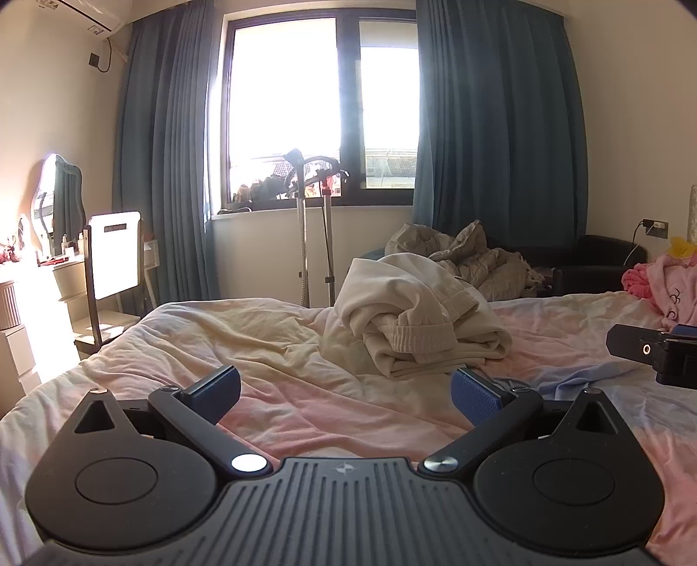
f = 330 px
Input: Please verify whether the lens is less than 4 m from pixel (348, 149). Reply YES or NO.
Output: YES
Input: Which is the closer of the two, pixel (401, 246) or pixel (576, 209)?
Output: Pixel (401, 246)
Input: how far away is pixel (446, 35) from the camera in this shot
(Unit: metres)
Output: 1.42 m
Input: How far is pixel (348, 149) to pixel (333, 346)? (Unit: metres)
Output: 1.59 m
Input: Please identify which of pixel (333, 346) and pixel (443, 21) is nearest the camera.
Output: Pixel (333, 346)
Input: What is the distance between pixel (446, 35) and pixel (576, 209), measured point to point? (Unit: metres)
Output: 1.39 m
